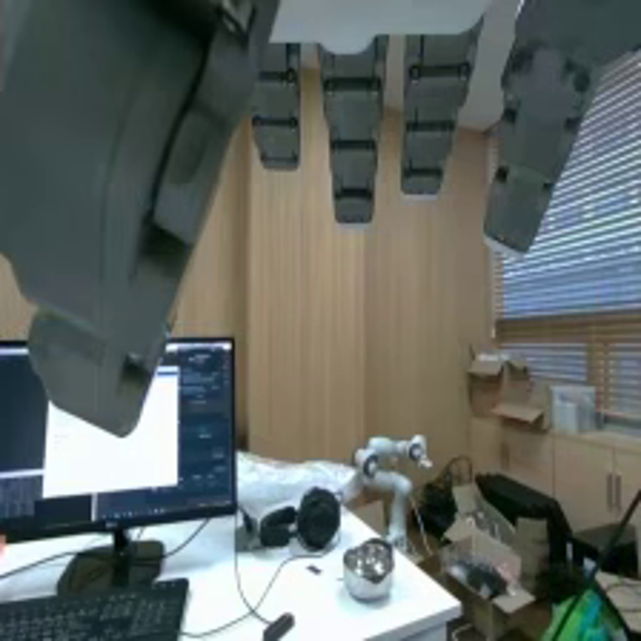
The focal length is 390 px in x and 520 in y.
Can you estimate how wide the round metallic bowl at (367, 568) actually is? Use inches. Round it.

4in

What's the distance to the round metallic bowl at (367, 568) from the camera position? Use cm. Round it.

80cm

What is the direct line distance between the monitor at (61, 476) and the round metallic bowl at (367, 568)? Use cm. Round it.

68cm

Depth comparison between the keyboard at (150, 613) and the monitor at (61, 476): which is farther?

the monitor

